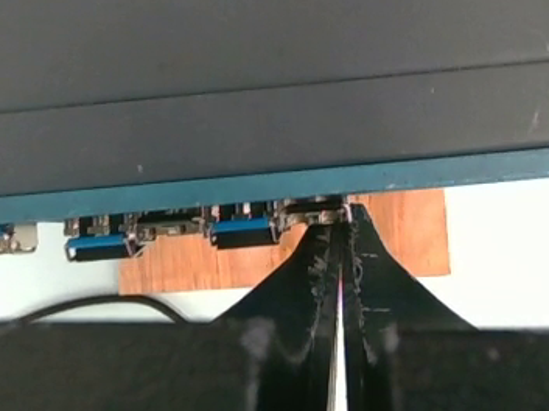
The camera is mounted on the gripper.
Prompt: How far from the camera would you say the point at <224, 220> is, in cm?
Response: 12.2

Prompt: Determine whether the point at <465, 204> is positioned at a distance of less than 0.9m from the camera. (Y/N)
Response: Y.

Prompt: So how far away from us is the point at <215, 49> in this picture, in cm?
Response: 11.5

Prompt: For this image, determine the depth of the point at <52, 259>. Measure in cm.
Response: 43.9

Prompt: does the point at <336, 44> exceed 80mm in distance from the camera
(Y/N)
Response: Y.

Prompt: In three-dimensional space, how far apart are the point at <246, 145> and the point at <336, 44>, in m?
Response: 0.025

